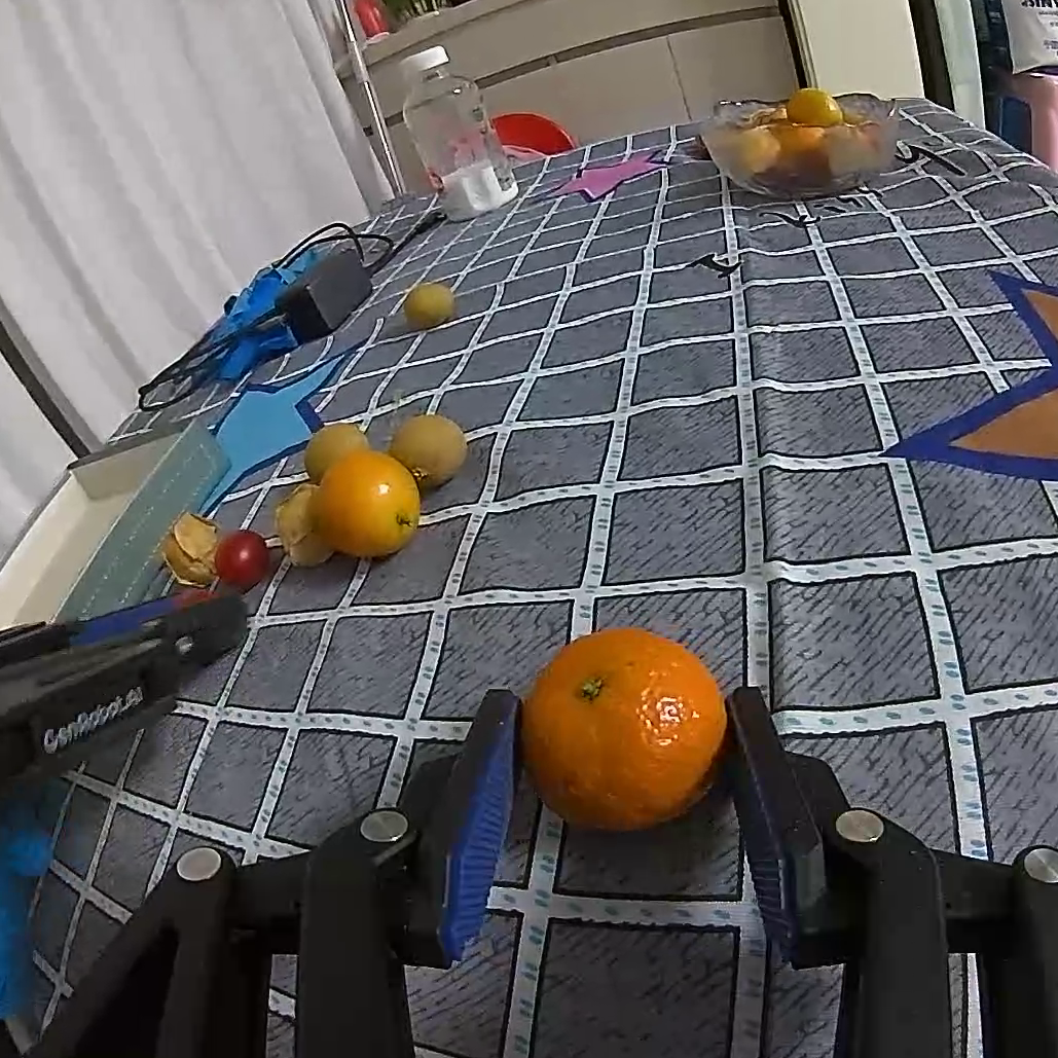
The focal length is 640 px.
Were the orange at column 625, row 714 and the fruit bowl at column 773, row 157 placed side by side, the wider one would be the fruit bowl.
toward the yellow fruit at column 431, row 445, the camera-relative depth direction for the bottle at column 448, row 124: closer
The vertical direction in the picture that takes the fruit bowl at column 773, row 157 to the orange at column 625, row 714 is down.
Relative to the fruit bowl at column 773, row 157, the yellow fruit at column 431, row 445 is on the left in the image.
